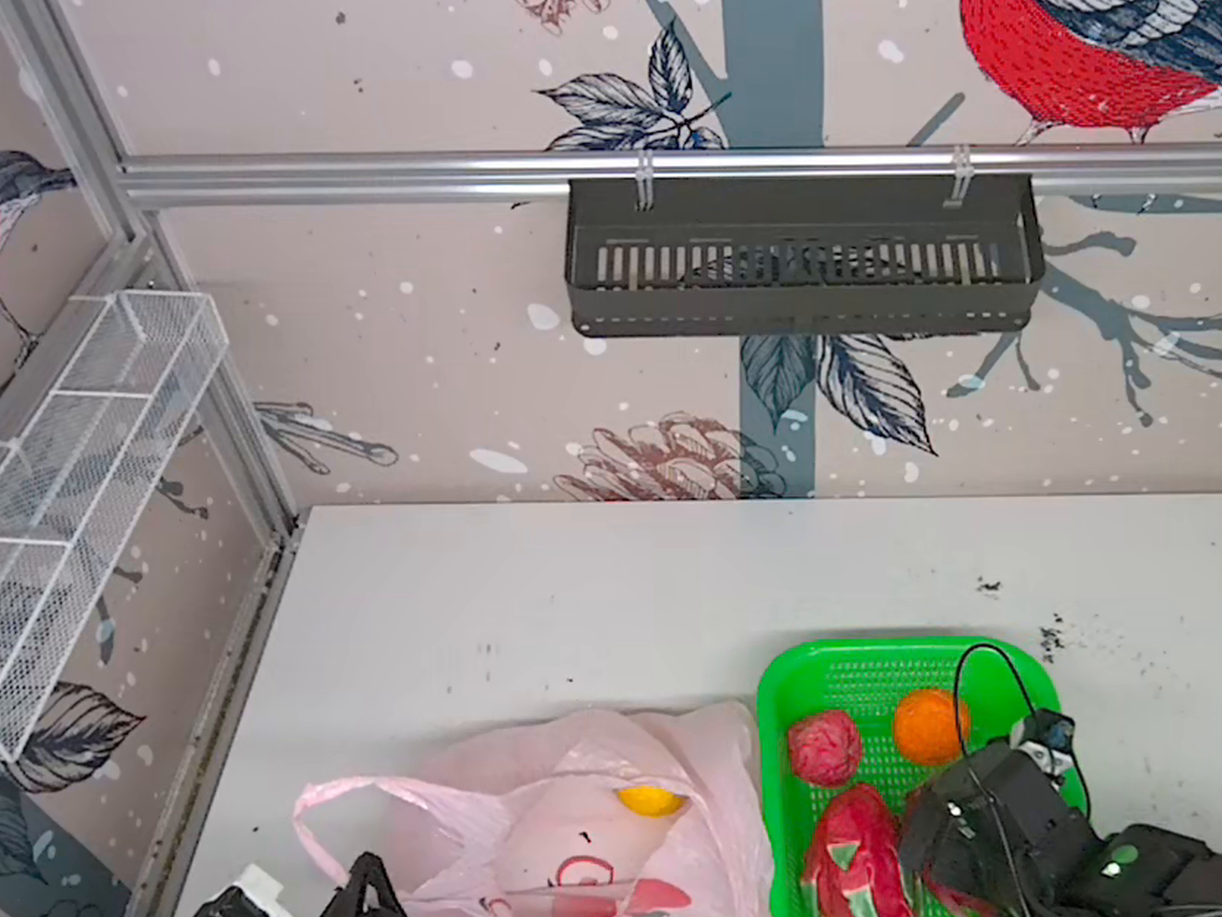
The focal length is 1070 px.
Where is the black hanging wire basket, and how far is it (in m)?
(704, 256), 1.103 m
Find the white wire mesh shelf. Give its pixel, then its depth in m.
(25, 537), 0.795 m
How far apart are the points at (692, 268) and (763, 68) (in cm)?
21.7
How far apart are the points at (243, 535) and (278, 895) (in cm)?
74.3
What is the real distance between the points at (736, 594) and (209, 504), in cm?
58.3
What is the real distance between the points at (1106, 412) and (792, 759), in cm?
56.9
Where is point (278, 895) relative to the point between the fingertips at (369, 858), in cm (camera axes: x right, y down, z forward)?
-1.8, -0.3, -10.3
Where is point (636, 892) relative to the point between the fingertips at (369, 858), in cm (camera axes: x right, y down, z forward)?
17.0, 5.8, 12.9
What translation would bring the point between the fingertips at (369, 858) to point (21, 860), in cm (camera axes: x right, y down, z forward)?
-31.9, 3.1, 12.3
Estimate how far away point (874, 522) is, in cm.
126.3
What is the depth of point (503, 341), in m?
1.135
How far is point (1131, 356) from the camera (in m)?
1.153
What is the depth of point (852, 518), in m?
1.269
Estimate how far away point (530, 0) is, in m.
0.890
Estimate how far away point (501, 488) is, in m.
1.271
